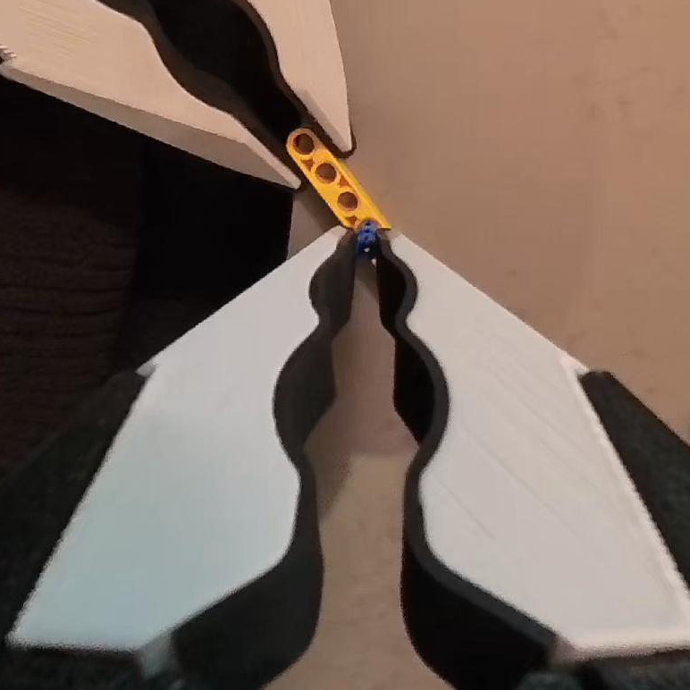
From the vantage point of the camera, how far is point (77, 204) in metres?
0.18

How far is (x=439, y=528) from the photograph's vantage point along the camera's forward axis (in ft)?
0.25

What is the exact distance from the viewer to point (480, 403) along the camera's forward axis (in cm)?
9.1

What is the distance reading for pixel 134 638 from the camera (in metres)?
0.07

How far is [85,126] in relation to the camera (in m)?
0.18

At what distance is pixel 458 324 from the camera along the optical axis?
0.346 ft

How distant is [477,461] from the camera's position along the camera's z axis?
8.3cm

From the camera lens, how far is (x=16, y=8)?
11.9cm
